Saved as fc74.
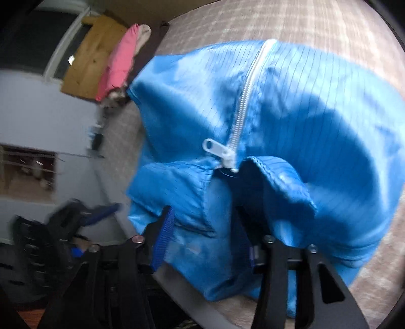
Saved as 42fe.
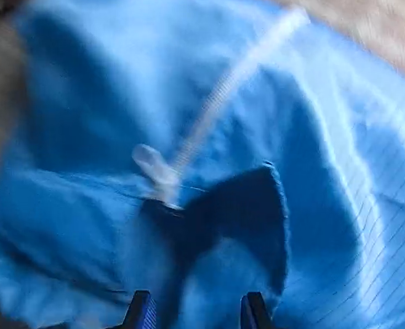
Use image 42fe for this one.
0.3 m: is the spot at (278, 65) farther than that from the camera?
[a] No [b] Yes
a
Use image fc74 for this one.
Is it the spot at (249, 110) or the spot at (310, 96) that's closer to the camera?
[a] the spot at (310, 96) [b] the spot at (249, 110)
a
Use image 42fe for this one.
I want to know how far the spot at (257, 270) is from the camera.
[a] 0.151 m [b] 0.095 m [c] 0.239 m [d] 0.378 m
a
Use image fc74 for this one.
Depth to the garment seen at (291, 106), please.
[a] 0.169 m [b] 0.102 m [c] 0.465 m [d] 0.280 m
b
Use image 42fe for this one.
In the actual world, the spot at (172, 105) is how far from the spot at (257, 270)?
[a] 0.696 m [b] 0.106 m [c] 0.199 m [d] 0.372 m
b
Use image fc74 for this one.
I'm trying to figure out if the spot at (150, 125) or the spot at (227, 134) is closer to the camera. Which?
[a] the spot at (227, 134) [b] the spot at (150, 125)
a
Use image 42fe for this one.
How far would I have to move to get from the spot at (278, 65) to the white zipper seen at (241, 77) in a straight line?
0.023 m
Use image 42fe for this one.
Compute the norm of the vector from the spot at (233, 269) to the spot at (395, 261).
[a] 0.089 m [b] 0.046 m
a
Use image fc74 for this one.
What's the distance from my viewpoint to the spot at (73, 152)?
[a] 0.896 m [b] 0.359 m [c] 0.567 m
c
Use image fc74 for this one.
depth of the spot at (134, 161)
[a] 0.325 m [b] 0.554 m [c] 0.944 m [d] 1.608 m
a
